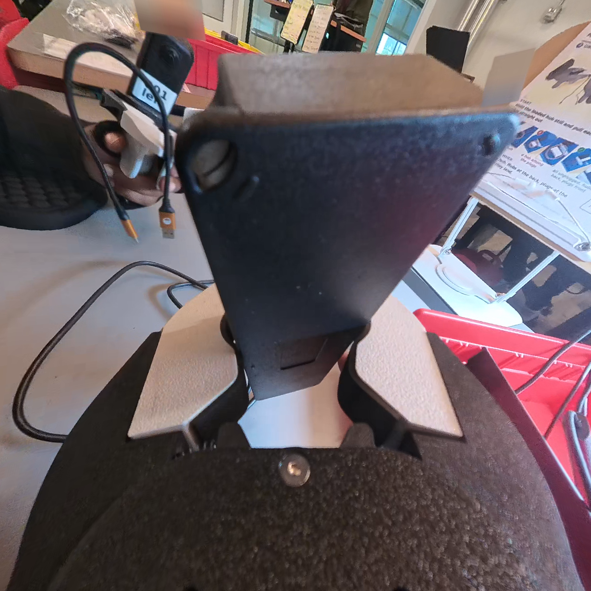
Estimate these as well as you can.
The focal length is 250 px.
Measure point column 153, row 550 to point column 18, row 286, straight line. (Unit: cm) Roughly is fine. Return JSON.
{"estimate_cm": 30}
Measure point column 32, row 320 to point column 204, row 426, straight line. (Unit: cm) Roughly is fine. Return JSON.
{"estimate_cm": 25}
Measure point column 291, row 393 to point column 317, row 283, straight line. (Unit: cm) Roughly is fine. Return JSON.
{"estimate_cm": 20}
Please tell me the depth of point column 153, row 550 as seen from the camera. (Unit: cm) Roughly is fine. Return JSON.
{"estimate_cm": 4}
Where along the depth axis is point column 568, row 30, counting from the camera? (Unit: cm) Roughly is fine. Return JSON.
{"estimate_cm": 35}
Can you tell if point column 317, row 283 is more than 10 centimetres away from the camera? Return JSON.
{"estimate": false}
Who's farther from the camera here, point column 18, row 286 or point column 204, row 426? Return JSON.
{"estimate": "point column 18, row 286"}
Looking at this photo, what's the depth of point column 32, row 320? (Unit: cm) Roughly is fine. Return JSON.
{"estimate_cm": 21}
